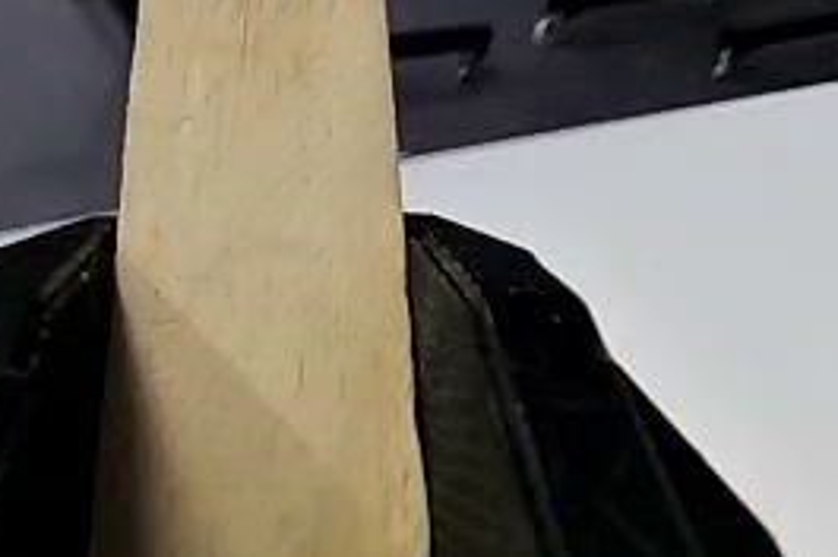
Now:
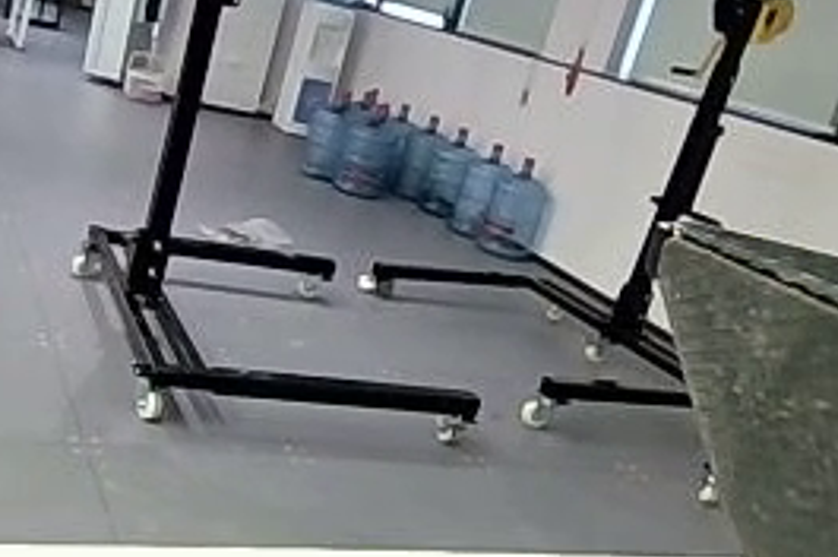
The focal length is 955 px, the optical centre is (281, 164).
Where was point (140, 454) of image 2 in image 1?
hidden
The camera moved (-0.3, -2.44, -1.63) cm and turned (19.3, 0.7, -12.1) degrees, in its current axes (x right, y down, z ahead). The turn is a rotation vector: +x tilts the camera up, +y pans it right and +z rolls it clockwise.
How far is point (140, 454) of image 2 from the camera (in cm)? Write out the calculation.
Match in image 1: hidden, so can't triangulate
Depth by eye: about 198.5 cm
